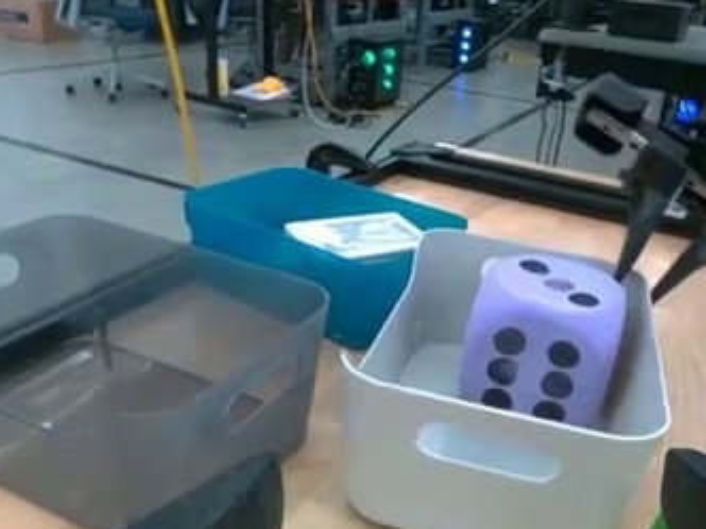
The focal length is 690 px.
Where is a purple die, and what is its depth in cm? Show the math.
Location: (549, 315)
Edge pixels: (470, 319), (617, 352)
Size in pixels = sqrt((617 - 470)^2 + (352 - 319)^2) = 151 px
Physical size: about 7.8 cm
Distance from the camera = focal length * physical size / size in pixels = 690 * 7.8 / 151 = 35.6 cm
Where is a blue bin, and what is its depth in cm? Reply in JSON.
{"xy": [288, 194], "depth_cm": 58.3}
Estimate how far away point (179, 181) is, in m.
3.241
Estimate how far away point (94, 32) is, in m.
5.000
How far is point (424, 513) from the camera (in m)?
0.307
